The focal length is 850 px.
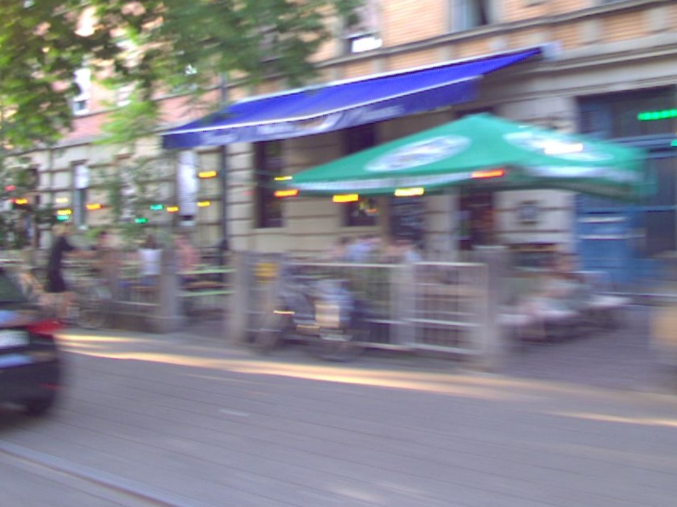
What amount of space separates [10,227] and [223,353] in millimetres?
16291

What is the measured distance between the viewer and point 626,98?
49.5 feet

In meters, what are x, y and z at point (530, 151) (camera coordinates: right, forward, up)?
(2.25, 9.82, 1.16)

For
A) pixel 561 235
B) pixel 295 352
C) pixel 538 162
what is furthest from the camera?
pixel 561 235

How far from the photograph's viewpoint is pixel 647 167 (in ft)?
37.8

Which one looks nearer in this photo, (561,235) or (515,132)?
(515,132)

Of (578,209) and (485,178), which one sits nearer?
(485,178)

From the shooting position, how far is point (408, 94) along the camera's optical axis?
14704mm

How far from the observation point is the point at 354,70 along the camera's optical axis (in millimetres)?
19031

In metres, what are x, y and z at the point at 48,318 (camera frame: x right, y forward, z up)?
(-2.44, 7.24, -0.53)

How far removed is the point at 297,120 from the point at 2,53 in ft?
18.5

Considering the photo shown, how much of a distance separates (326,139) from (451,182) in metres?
10.4

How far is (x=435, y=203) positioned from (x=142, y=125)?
23.4 ft

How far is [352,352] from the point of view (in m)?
9.58

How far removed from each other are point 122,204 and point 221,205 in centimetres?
255

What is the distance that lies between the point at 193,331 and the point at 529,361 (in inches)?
216

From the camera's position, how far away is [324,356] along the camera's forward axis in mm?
10027

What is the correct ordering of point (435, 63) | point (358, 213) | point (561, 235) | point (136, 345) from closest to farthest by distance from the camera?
point (136, 345) < point (561, 235) < point (435, 63) < point (358, 213)

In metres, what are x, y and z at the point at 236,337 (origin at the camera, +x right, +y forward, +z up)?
(-1.33, 11.24, -1.08)

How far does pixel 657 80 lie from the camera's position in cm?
1440

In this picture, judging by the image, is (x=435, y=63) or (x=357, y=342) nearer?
(x=357, y=342)

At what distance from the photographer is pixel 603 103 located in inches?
605

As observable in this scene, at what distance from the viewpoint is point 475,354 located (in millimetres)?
8832
